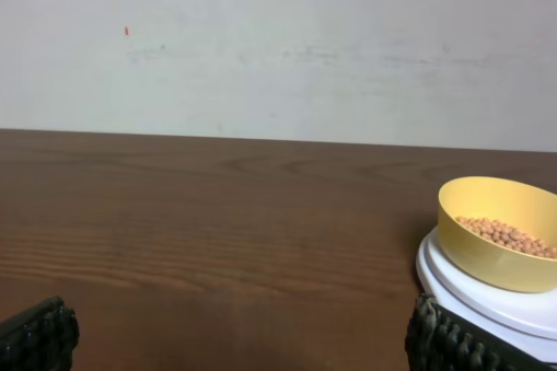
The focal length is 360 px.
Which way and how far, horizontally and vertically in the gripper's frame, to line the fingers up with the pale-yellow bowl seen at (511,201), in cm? It's 25 centimeters right and 8 centimeters down.
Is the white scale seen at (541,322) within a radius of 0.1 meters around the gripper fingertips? No.
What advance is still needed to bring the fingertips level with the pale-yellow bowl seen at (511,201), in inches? Something like 9 inches.
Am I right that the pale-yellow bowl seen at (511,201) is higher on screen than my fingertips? Yes.
